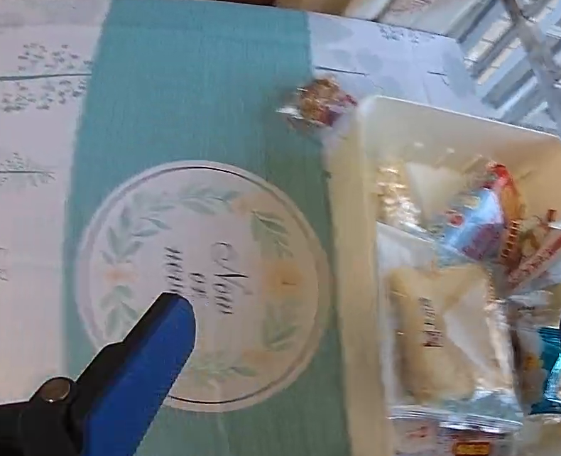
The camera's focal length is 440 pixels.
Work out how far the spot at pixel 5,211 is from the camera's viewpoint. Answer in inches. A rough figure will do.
12
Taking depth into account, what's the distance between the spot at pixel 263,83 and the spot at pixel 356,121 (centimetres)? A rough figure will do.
14
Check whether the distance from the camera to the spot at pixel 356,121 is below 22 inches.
yep
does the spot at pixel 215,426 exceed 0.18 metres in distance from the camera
yep
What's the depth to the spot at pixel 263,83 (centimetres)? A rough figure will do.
41
